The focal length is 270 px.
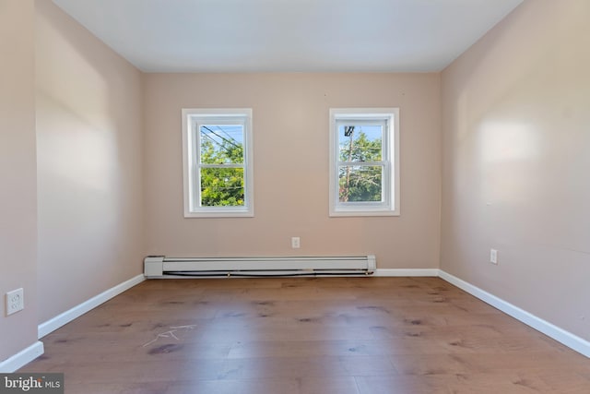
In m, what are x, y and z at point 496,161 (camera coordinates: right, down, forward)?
(1.78, -0.31, 2.38)

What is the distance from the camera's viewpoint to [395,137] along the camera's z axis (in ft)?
10.7

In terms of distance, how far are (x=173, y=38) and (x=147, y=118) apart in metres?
1.11

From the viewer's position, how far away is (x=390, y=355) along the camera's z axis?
1665mm

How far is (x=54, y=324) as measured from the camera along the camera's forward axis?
6.58 feet

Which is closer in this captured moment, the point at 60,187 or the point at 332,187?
the point at 60,187

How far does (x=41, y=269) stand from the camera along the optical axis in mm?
1932

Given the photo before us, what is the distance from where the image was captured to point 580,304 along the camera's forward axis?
5.57 feet

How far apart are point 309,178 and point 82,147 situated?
2.21 meters

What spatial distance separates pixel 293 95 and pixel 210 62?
98 centimetres

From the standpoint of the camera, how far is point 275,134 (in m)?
3.23

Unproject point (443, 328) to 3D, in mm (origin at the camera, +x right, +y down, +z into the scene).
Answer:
(1100, 974, 1991)

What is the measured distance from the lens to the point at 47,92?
1.98m

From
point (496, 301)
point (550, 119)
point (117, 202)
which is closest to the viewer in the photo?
point (550, 119)

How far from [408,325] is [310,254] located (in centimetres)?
142

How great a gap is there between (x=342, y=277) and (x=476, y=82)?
246cm

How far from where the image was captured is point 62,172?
6.88ft

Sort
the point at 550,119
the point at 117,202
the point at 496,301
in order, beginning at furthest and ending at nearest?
1. the point at 117,202
2. the point at 496,301
3. the point at 550,119

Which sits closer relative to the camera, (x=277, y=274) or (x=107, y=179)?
(x=107, y=179)

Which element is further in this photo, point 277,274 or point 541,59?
point 277,274

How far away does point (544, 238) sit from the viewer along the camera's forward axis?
76.2 inches

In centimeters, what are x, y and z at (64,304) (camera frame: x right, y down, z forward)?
(-181, 84, 212)

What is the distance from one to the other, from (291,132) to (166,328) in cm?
233
